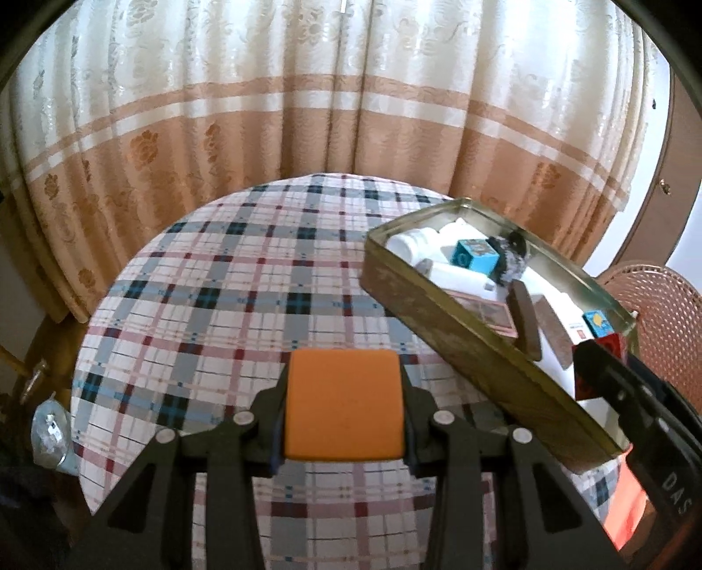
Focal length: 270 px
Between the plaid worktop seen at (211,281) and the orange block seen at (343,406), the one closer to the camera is the orange block.
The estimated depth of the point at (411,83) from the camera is 334 millimeters.
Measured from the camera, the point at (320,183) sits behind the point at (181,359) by 202 millimeters.
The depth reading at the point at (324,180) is 389 millimeters.
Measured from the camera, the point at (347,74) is 326 millimeters away.
